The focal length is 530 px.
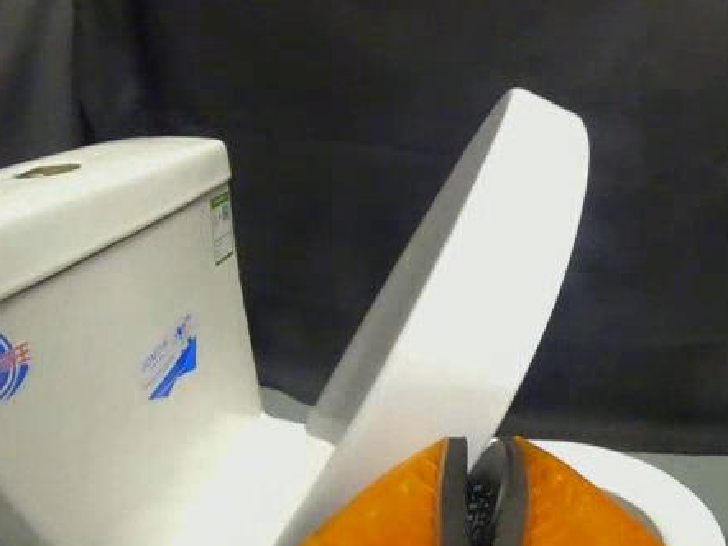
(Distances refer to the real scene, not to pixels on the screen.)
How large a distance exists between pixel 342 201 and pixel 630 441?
1.12m

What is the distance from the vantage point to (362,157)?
1.11 m

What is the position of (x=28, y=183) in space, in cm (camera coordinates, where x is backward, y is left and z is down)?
(-32.0, 24.9, -6.2)

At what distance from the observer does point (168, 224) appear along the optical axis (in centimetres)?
43.3

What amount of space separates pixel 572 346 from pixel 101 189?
3.824 feet

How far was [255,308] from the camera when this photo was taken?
1417mm

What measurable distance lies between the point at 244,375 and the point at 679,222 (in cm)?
96.2

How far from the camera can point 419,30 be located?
3.114ft

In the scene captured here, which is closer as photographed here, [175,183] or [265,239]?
[175,183]

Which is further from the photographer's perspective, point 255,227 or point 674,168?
point 255,227

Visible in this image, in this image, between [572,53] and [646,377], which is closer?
[572,53]

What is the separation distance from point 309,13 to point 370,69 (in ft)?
0.65

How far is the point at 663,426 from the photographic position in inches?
51.07

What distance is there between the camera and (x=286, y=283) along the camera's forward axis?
4.389 ft

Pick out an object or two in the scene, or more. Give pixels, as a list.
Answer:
- raised toilet lid [464, 288]

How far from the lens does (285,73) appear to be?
1066 mm

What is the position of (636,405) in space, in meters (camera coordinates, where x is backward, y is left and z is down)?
(-1.279, -0.724, 0.442)

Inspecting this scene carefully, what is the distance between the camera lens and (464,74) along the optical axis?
3.193 ft
